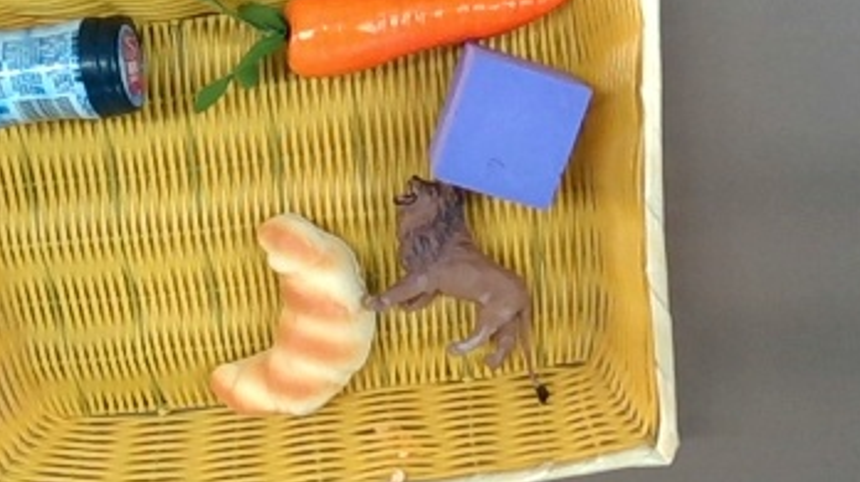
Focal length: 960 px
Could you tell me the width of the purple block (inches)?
2.5 in or so.
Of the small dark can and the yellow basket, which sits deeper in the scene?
Farther: the yellow basket
